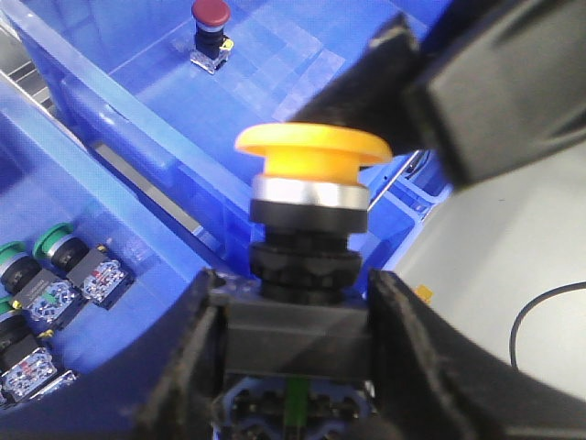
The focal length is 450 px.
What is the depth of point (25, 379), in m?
0.33
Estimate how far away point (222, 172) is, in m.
0.28
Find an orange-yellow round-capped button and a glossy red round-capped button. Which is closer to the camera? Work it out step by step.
Orange-yellow round-capped button: at (299, 150), depth ≈ 10.7 cm
Glossy red round-capped button: at (206, 16), depth ≈ 46.3 cm
Depths: 10.7 < 46.3
Closer to the camera: orange-yellow round-capped button
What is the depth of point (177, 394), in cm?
7.3
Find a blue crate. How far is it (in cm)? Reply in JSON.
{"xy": [176, 100], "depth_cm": 49.8}
